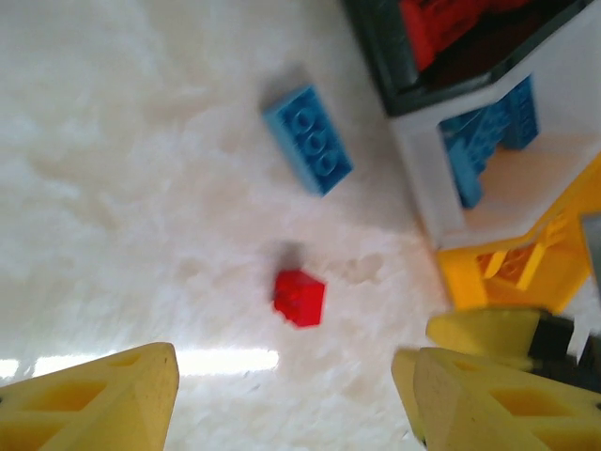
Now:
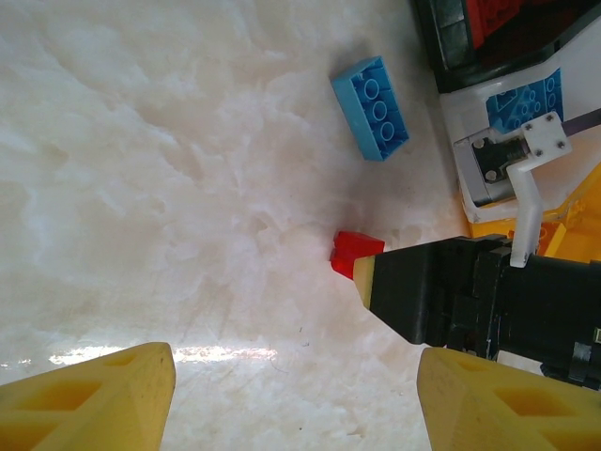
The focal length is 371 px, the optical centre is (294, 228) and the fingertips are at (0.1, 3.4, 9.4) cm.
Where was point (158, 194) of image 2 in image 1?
[64, 250]
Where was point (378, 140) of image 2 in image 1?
[317, 174]
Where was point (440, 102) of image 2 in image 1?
[389, 127]
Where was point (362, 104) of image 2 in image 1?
[295, 137]
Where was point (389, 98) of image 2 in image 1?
[326, 128]
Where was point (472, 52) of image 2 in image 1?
[418, 74]
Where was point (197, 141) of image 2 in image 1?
[106, 190]
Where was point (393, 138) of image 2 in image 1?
[336, 170]
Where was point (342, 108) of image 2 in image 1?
[277, 141]
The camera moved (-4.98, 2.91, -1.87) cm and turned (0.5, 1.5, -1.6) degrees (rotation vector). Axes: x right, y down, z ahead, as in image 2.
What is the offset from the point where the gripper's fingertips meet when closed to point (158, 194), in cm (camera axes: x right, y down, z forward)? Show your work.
Same point in image 1: (64, 250)
Lens distortion: small
Corrected for the turn = (64, 250) rotated by (-0.5, -1.5, 1.6) degrees = (50, 247)
Parallax in x = 50 - 158 = -108 px
Pixels from centre = 50 - 294 = -244 px
Depth = (focal length * move right - pixels from centre * move ahead) / parallax = (371 * (-4.98) - (-244) * (-1.87)) / (-108) = (-1847.58 - 456.28) / (-108) = -2303.86 / (-108) = 21.3 cm
Right of the camera = (x - centre x) * depth / focal length = (158 - 294) * 21.3 / 371 = -7.8 cm
Down from the camera = (y - centre y) * depth / focal length = (194 - 228) * 21.3 / 371 = -2.0 cm
From the fingertips = (right, down, depth) - fingertips = (-7.8, -2.0, 21.3) - (0.1, 3.4, 9.4) = (-7.9, -5.4, 11.9) cm
Between the fingers? no
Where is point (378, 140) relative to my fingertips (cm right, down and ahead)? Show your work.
Same point in image 1: (317, 174)
Lens distortion: small
Corrected for the turn = (317, 174) rotated by (-0.5, -1.5, 1.6) degrees = (309, 178)
Parallax in x = 309 - 378 = -69 px
Pixels from centre = 309 - 294 = 15 px
Depth = (focal length * move right - pixels from centre * move ahead) / parallax = (371 * (-4.98) - 15 * (-1.87)) / (-69) = (-1847.58 - (-28.05)) / (-69) = -1819.53 / (-69) = 26.4 cm
Right of the camera = (x - centre x) * depth / focal length = (378 - 294) * 26.4 / 371 = 6.0 cm
Down from the camera = (y - centre y) * depth / focal length = (140 - 228) * 26.4 / 371 = -6.3 cm
From the fingertips = (right, down, depth) - fingertips = (6.0, -6.3, 26.4) - (0.1, 3.4, 9.4) = (5.9, -9.7, 17.0) cm
Between the fingers? no
